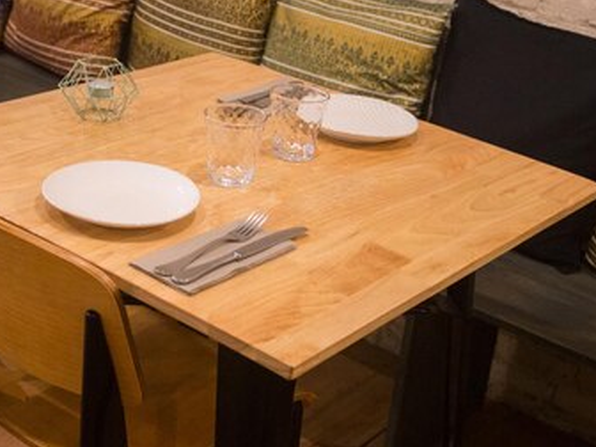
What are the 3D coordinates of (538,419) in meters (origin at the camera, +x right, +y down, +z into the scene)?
(0.59, 0.48, 2.98)

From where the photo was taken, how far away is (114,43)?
11.1ft

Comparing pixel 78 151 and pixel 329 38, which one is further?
pixel 329 38

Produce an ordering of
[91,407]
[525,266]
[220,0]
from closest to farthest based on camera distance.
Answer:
[91,407], [525,266], [220,0]

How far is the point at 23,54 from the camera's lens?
3520mm

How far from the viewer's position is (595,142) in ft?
8.58

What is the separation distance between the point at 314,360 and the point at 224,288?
20 cm

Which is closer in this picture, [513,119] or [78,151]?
[78,151]

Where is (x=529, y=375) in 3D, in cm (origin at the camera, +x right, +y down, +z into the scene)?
(57, 37, 297)

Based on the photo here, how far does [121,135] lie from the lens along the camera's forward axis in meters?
2.11

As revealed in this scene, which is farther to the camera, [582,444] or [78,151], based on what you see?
[582,444]

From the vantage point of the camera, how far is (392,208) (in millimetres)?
1963

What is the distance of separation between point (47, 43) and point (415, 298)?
2070 mm

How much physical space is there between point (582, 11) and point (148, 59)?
1213 mm

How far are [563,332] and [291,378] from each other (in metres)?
1.09

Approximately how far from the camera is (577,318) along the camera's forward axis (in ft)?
8.13

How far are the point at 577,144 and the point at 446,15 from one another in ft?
1.64

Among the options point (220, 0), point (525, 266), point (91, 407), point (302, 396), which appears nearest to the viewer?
point (91, 407)

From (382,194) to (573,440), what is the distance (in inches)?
46.9

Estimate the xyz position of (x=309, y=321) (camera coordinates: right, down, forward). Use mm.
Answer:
(15, 129, 1581)

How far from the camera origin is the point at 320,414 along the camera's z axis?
113 inches

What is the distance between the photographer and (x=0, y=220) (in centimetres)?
159

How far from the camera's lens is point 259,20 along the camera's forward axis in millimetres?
3160
